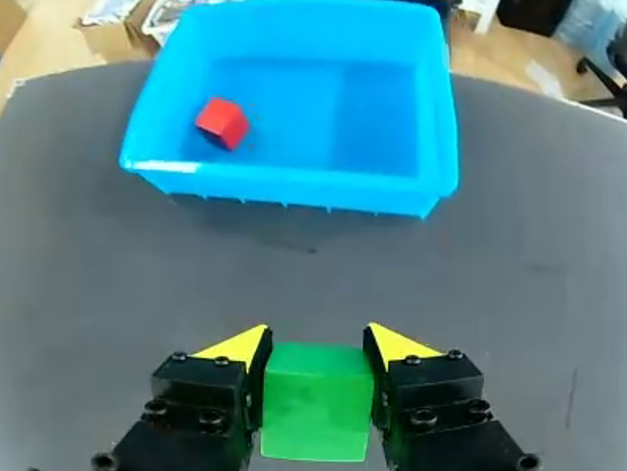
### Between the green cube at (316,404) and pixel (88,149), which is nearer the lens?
green cube at (316,404)

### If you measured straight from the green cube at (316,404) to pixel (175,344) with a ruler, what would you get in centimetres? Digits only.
18.9

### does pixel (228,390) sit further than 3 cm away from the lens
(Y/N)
Y

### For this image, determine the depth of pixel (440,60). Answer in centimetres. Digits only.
19.7

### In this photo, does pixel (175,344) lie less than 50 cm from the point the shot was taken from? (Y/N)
Y

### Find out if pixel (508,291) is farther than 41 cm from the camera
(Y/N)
N

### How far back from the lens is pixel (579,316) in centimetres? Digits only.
20.9

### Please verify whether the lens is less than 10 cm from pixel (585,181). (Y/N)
N

